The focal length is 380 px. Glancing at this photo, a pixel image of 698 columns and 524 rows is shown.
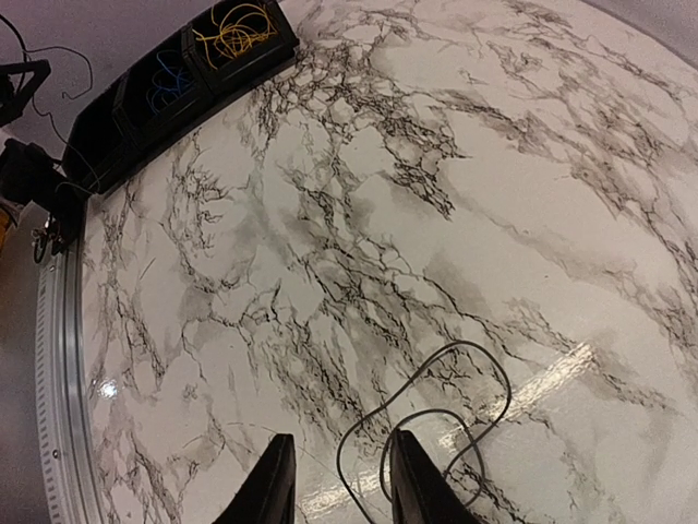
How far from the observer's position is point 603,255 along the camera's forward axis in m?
0.201

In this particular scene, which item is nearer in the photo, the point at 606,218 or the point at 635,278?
the point at 635,278

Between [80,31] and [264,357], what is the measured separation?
678 millimetres

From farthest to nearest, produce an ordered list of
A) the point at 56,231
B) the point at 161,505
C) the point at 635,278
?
the point at 56,231 > the point at 161,505 > the point at 635,278

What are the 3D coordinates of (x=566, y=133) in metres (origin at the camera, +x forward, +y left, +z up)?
(0.247, -0.178, 0.098)

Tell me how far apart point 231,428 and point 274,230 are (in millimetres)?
160

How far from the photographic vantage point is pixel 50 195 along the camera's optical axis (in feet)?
1.470

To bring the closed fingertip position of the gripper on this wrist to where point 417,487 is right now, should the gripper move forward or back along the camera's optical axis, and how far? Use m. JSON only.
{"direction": "back", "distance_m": 0.027}

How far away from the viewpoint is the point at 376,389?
0.221 meters

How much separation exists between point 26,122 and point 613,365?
946 mm

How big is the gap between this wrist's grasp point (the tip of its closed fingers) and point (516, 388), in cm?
14.1

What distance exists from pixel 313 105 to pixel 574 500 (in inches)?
15.56

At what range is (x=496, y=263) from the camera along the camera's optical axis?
0.746 ft

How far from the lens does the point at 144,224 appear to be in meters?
0.388

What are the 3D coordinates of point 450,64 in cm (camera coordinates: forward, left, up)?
(32.5, -10.9, 19.0)

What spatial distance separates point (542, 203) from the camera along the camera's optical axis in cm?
23.2

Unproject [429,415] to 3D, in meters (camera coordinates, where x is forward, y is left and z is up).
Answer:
(0.203, -0.052, -0.091)

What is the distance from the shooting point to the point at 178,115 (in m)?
0.414

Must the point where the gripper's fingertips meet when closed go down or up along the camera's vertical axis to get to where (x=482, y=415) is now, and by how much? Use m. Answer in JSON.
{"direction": "down", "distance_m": 0.037}

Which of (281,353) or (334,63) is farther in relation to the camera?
(334,63)

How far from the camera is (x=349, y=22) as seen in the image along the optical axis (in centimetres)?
42.8

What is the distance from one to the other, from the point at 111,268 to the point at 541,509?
0.455 meters

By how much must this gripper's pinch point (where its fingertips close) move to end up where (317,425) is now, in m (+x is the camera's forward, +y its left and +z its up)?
(0.129, 0.015, -0.054)

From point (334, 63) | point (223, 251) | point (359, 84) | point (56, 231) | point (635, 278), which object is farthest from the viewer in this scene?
point (56, 231)

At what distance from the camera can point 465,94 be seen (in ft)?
0.986

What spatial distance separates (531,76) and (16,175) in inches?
24.79

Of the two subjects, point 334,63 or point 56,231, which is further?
point 56,231
